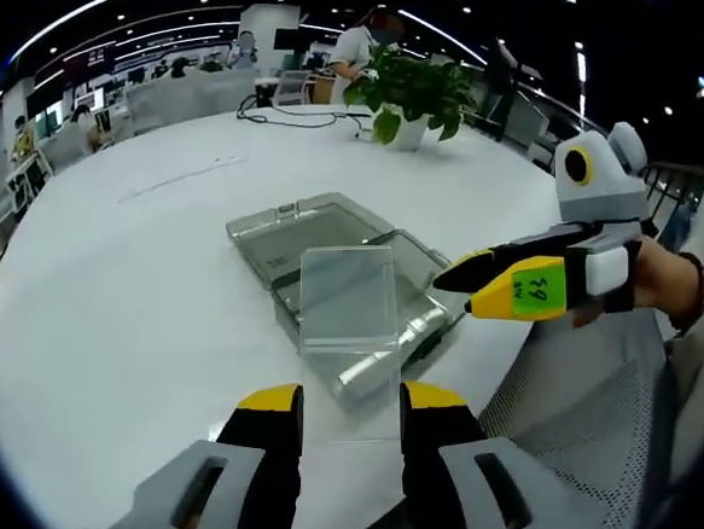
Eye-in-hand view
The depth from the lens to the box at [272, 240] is 26.4 centimeters.
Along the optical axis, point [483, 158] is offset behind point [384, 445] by 72.0 centimeters.
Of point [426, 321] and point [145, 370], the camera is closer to point [145, 370].
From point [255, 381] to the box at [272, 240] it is 14.6 centimeters.
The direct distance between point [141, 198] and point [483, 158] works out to 111.0 centimeters.
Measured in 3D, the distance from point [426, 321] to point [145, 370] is 27.8 centimeters.
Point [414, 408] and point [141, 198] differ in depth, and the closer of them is point [414, 408].
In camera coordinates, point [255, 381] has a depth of 17.8 centimeters.
